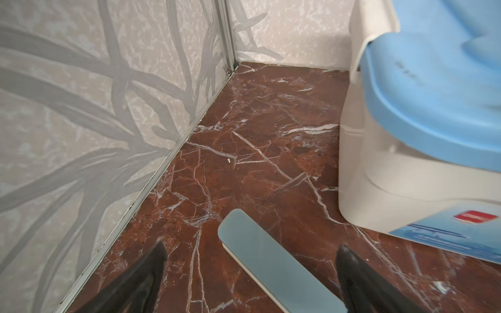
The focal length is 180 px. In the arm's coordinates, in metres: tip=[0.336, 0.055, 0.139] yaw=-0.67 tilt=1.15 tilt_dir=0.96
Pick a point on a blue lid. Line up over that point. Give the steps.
Blue lid: at (430, 67)
Going straight down, the gripper lands at: (257, 275)
Offset right in the image ≈ 0.092 m
Offset up in the image ≈ 0.061 m
Image right, in the arm's axes = (cos(yaw), sin(yaw)) = (cos(-0.67), sin(-0.67)) = (0.784, -0.621)
Image up, in the arm's axes = (-sin(yaw), cos(yaw)) = (0.621, 0.784)
Move = offset right · image right + offset up · image up = 0.092 · (0.784, -0.621) + 0.061 · (0.621, 0.784) = (0.110, -0.009) m
Target = tip + move = (0.336, 0.055) + (0.110, -0.009) = (0.446, 0.046) m
Distance to move = √(0.110² + (-0.009)²) = 0.110 m
Lined up already (within 0.02 m)? 0.110 ≥ 0.02, so no
